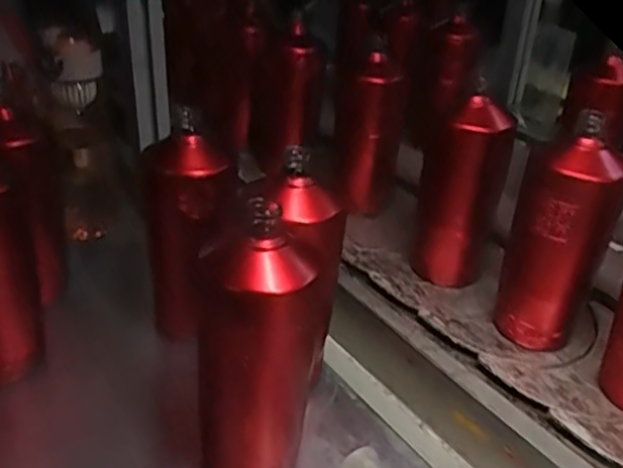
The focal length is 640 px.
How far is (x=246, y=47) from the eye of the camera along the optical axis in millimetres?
1016

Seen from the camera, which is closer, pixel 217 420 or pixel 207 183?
pixel 217 420

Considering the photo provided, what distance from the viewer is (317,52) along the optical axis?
2.883ft

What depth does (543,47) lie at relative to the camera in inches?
47.15

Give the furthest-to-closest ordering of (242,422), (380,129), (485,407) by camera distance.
(380,129) > (485,407) > (242,422)

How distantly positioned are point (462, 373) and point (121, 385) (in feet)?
1.113

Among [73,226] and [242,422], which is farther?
[73,226]

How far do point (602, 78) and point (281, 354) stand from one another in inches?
23.94

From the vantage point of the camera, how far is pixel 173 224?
1.883 feet

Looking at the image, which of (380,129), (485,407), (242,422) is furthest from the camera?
(380,129)

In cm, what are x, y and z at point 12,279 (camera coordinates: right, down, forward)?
(-23.5, 3.5, 50.1)

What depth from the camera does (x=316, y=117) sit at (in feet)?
3.046

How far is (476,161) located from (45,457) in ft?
1.572

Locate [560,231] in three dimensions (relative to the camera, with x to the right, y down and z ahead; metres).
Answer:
(0.211, -0.002, 0.541)

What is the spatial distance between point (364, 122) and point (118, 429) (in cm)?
45.2

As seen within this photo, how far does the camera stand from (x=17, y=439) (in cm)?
52.4

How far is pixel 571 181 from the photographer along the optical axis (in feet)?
1.740

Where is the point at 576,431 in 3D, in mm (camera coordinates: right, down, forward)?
(210, 156, 504)

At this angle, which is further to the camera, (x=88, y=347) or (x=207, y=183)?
(x=88, y=347)

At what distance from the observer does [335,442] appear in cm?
51.2

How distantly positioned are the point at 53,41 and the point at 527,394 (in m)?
0.641

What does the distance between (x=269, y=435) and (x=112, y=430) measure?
234 millimetres

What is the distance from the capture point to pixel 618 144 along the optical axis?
32.43 inches
